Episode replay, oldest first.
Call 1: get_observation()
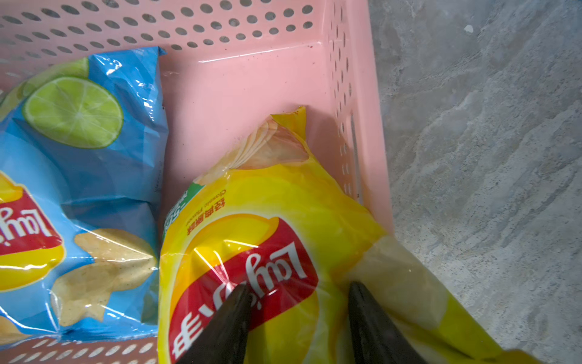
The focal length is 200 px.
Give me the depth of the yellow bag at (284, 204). 3.4 in
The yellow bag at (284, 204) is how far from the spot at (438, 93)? 7.8 in
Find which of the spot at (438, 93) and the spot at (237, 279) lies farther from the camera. The spot at (438, 93)
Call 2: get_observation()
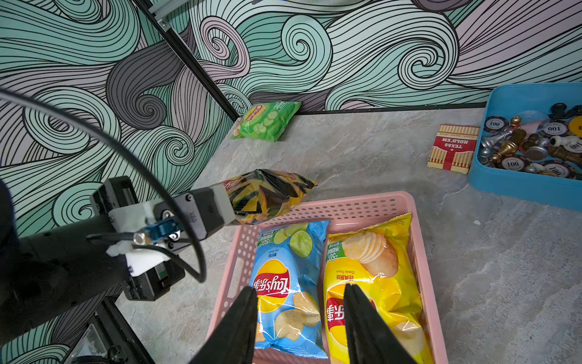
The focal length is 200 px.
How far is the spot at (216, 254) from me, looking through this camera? 20.4 in
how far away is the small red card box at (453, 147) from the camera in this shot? 15.4 in
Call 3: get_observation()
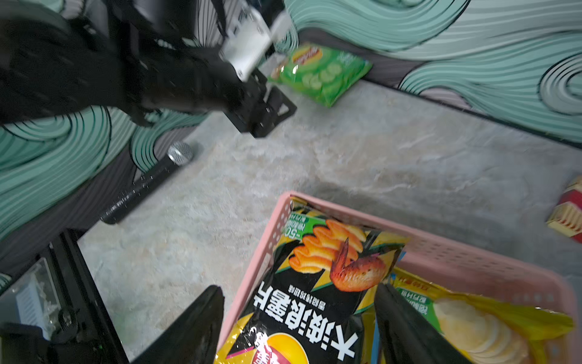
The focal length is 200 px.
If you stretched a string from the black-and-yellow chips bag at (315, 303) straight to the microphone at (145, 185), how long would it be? 18.7 in
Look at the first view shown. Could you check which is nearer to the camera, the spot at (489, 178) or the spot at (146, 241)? The spot at (146, 241)
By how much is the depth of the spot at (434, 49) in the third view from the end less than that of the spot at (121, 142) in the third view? 12.1 in
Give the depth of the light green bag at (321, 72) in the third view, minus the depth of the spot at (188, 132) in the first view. 11.3 in
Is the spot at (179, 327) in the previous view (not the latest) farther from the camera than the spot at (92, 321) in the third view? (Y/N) Y
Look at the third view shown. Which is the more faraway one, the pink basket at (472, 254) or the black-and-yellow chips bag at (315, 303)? The pink basket
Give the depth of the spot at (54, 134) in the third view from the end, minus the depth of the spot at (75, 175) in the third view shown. -12.9 in
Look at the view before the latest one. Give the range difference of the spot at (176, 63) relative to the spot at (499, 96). 12.9 in
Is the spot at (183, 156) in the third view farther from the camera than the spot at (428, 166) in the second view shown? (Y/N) Y
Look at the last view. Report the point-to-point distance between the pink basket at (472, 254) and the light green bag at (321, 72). 16.8 in
